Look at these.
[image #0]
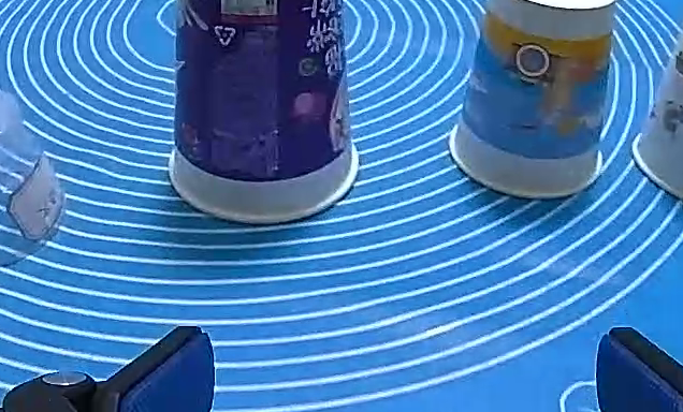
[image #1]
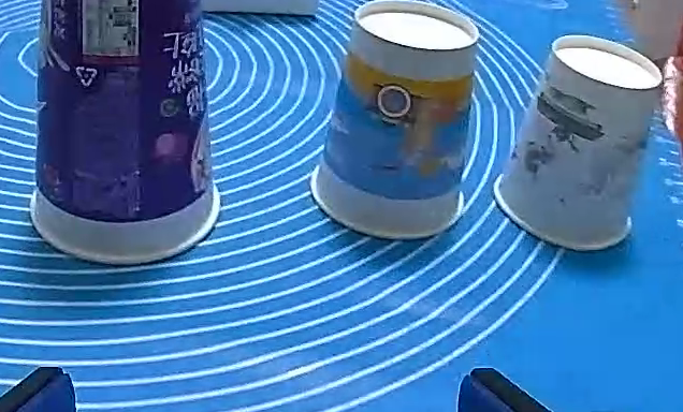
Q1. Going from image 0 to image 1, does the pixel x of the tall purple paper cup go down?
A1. yes

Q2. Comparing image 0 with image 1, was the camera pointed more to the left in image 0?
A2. yes

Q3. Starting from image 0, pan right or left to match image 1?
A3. right

